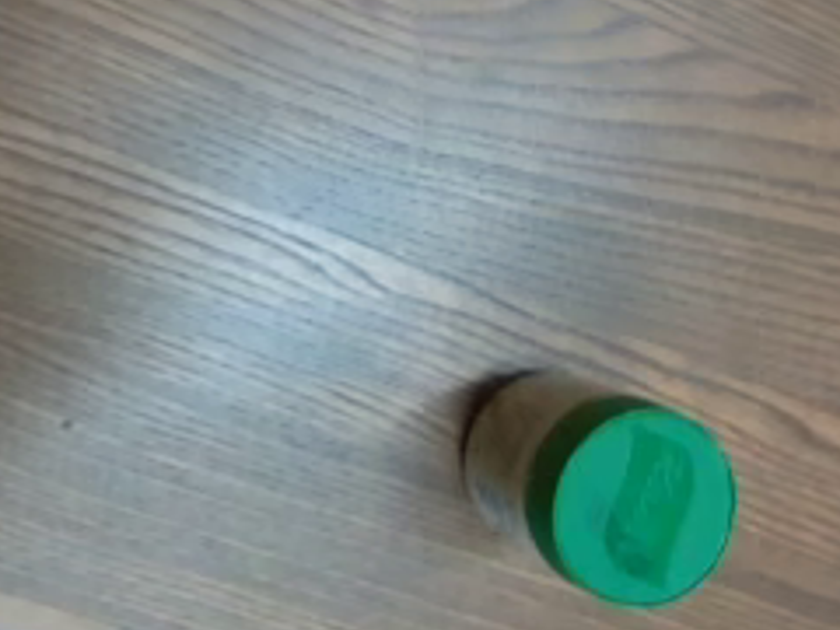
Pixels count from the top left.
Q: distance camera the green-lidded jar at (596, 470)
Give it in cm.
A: roughly 36.0 cm
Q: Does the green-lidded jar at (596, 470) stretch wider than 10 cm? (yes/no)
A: no
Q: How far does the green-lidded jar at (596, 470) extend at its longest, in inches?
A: roughly 3.9 in
